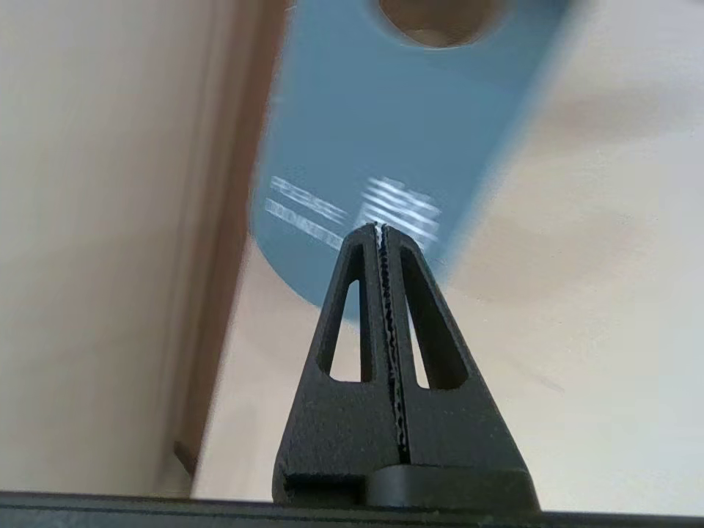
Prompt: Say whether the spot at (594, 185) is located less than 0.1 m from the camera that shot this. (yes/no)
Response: no

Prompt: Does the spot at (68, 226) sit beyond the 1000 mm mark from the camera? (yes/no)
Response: no

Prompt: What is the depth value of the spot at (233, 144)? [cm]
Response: Roughly 73.7 cm from the viewpoint.

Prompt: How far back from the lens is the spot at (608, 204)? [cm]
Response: About 20.2 cm.

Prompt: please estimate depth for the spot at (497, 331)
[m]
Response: It's roughly 0.244 m from the lens.

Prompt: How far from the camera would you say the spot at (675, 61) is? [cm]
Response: It's about 17.3 cm away.

